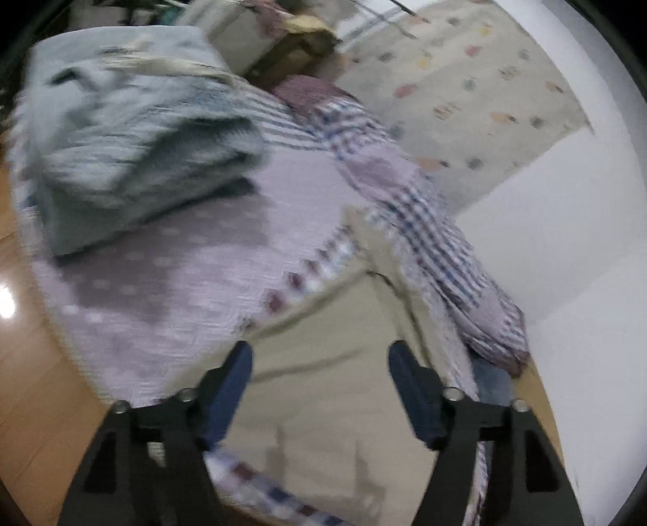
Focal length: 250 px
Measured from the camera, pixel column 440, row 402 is 7 cm away.
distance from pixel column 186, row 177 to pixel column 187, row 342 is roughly 14 cm
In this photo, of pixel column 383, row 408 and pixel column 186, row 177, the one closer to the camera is pixel column 186, row 177.
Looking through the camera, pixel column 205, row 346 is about 19 cm away.
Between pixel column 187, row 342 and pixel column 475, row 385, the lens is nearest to pixel column 187, row 342.
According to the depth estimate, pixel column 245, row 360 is 11 cm from the camera.
